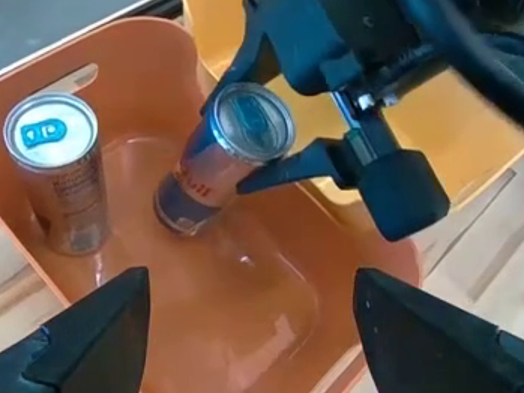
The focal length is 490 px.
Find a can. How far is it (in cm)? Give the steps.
Location: (50, 129)
Endpoints: (23, 178), (101, 169)
Span in pixels = √((101 - 23)² + (178 - 169)²) = 79 px
Real span ≈ 4.6 cm
Distance = focal length · real span / span in pixels = 490 · 4.6 / 79 = 28.5 cm
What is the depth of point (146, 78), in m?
0.38
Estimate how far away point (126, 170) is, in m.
0.42
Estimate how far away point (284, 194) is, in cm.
36.6
